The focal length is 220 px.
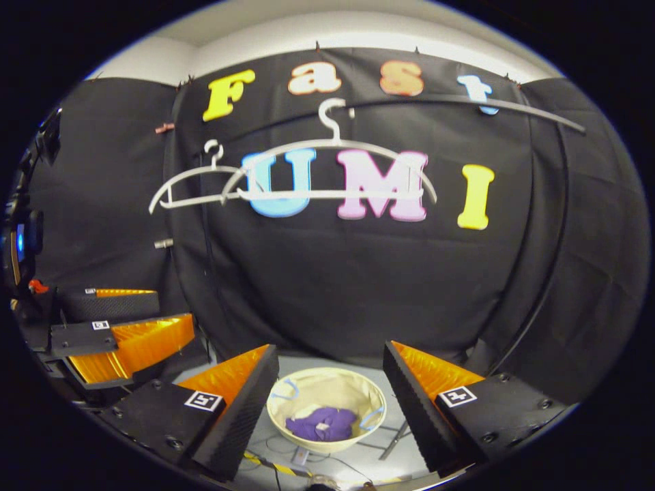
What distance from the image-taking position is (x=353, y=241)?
881 millimetres

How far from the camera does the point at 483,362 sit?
0.80 meters

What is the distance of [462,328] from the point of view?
921 millimetres

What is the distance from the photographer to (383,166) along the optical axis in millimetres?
768

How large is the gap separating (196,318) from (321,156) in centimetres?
120.5

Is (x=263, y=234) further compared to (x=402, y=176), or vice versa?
(x=263, y=234)

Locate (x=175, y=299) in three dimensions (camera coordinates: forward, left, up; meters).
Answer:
(0.955, 0.838, -0.329)

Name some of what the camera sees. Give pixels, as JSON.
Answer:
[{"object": "cables", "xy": [270, 464]}]

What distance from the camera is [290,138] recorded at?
0.78 meters

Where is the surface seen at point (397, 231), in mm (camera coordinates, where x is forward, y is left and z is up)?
(837, -278, 64)

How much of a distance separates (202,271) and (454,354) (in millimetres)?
1539

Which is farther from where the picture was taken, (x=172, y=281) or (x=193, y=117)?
(x=172, y=281)

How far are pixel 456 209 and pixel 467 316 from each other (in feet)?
2.05

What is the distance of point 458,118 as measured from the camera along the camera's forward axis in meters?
0.64

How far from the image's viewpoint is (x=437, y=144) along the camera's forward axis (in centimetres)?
70.1

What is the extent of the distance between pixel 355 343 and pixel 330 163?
3.253ft

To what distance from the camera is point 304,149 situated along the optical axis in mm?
789

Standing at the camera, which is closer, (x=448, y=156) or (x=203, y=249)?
(x=448, y=156)
